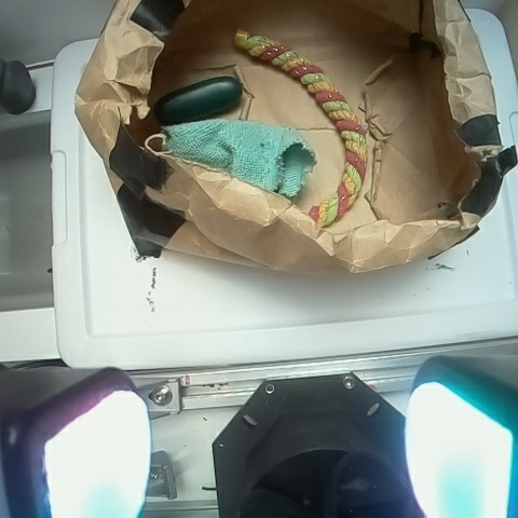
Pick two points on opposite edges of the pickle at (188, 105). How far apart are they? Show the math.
Actual size ≈ 7.4 cm
Endpoints: (156, 116), (240, 88)
Apparent size = √((240 − 156)² + (116 − 88)²) = 89 px
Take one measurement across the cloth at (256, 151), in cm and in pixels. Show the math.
Actual size ≈ 10.2 cm
Endpoints: (177, 124), (311, 170)
Apparent size = √((311 − 177)² + (170 − 124)²) = 142 px
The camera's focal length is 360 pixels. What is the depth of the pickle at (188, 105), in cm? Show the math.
Depth = focal length × actual size ÷ apparent size = 360 × 7.4 ÷ 89 = 29.9 cm
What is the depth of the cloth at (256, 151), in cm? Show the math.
Depth = focal length × actual size ÷ apparent size = 360 × 10.2 ÷ 142 = 25.9 cm
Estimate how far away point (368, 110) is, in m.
0.30
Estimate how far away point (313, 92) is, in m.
0.30
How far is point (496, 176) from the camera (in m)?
0.19
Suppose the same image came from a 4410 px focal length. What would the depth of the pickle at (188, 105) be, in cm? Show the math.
Depth = focal length × actual size ÷ apparent size = 4410 × 7.4 ÷ 89 = 366.7 cm
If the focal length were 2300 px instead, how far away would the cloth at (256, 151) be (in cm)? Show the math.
Depth = focal length × actual size ÷ apparent size = 2300 × 10.2 ÷ 142 = 165.2 cm
